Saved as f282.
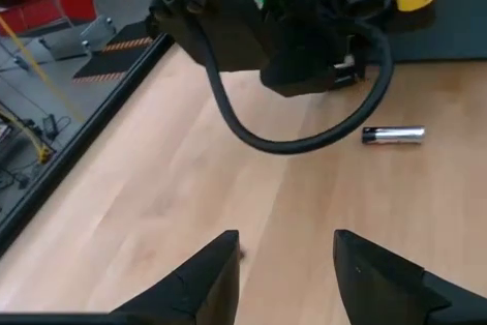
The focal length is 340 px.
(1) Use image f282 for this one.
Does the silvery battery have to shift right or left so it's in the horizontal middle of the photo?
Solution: left
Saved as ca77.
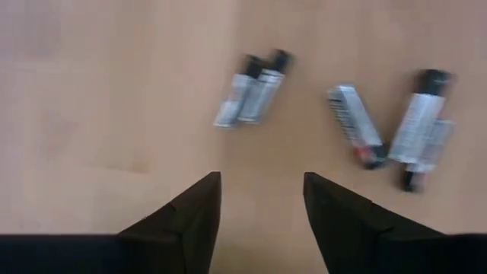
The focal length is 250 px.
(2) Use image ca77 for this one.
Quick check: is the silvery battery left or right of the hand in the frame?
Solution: right
